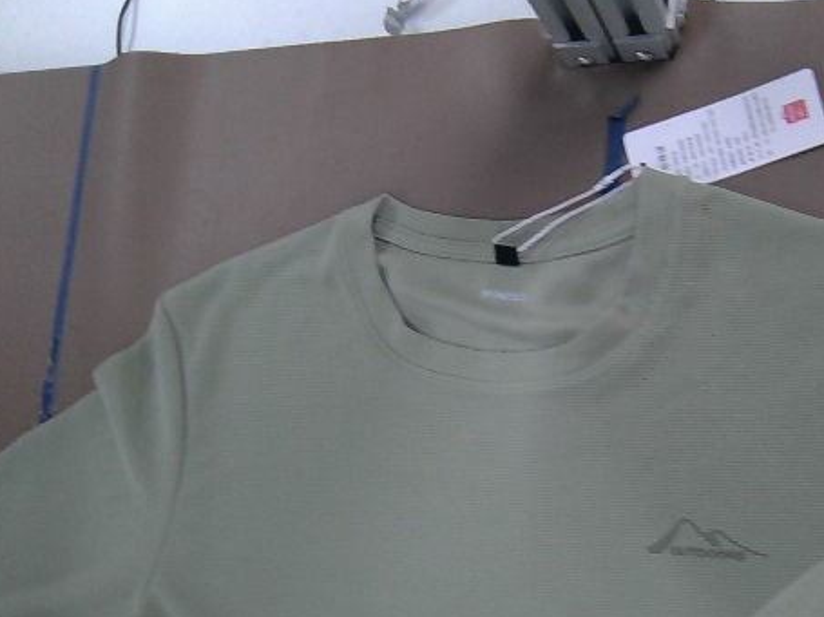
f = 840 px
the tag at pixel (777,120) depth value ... 42.7 centimetres.
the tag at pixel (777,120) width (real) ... 4.0 centimetres.
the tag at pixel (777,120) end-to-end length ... 9.1 centimetres.
